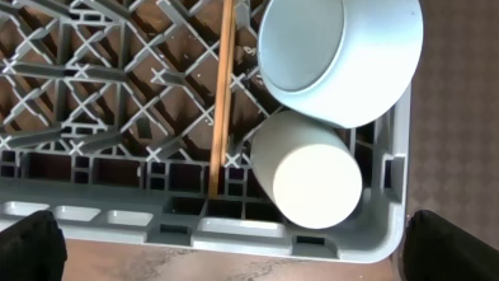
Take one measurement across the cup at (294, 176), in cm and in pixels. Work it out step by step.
Physical size ≈ 5.9 cm
Edge pixels: (268, 197), (342, 141)
Size in pixels = √((342 - 268)² + (197 - 141)²) = 93 px
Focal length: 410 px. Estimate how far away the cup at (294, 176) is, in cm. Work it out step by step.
Depth = focal length · physical size / size in pixels = 410 · 5.9 / 93 = 26.0 cm
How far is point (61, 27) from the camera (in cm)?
36.3
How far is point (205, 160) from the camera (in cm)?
35.9
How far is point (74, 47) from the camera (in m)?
0.370
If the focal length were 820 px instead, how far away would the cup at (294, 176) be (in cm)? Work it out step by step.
Depth = focal length · physical size / size in pixels = 820 · 5.9 / 93 = 52.0 cm
